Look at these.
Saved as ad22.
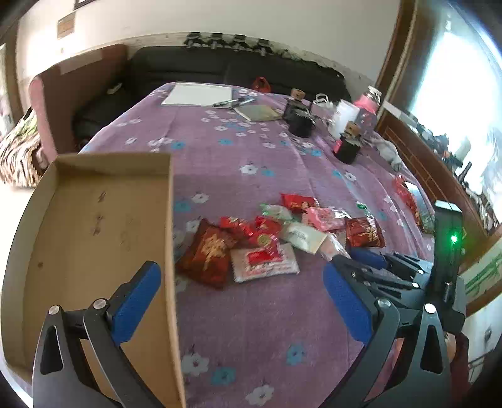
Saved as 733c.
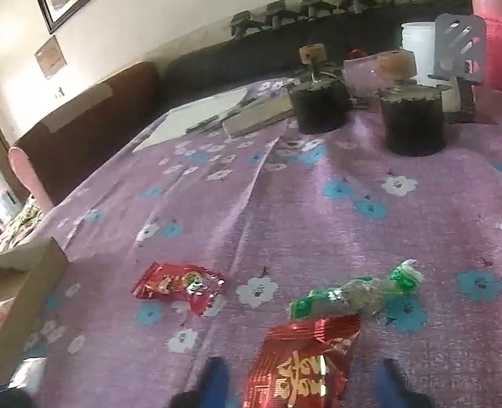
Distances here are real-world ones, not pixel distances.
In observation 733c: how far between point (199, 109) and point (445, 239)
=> 0.551 m.
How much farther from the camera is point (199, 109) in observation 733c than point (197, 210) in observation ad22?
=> 0.393 m.
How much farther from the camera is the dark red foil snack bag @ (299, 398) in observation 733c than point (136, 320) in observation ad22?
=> 0.028 m.
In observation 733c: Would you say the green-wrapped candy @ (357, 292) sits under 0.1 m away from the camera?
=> No.
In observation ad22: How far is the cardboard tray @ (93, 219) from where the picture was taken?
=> 0.187 m.
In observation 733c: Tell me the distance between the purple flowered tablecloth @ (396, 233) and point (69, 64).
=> 2.662 m.
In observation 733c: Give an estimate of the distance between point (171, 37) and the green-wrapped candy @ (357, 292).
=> 1.992 m.
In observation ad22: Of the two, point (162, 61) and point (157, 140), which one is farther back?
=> Point (162, 61).
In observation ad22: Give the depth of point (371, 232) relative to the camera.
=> 0.239 m.
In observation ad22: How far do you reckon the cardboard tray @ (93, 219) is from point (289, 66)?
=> 1.578 m.
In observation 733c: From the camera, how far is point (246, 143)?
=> 0.411 m.
